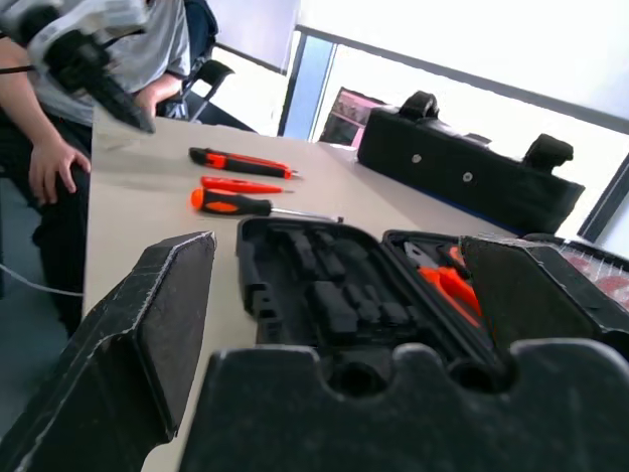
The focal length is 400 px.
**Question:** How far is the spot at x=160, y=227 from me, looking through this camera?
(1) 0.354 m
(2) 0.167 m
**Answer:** 1

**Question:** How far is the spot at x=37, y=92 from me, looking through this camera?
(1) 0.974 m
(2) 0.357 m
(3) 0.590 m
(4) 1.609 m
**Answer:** 1

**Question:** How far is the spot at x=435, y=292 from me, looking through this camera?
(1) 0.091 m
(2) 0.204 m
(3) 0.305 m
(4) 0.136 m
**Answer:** 3

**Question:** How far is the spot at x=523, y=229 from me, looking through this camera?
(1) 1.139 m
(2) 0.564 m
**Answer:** 2

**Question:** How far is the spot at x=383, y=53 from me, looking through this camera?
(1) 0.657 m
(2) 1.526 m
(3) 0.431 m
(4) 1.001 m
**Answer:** 4

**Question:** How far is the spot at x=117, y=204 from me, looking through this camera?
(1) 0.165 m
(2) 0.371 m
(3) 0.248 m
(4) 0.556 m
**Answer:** 2

